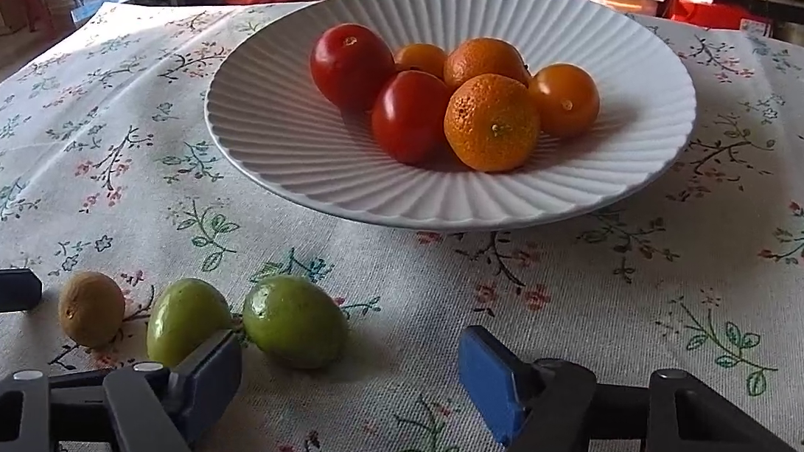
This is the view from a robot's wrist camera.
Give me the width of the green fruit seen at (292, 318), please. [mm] around 32 mm
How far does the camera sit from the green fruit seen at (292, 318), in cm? around 15.5 cm
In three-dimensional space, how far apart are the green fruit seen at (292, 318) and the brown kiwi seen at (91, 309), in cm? around 7.6 cm
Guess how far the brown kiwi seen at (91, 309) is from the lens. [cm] around 17.5 cm
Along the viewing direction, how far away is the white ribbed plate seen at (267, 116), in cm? around 22.4 cm
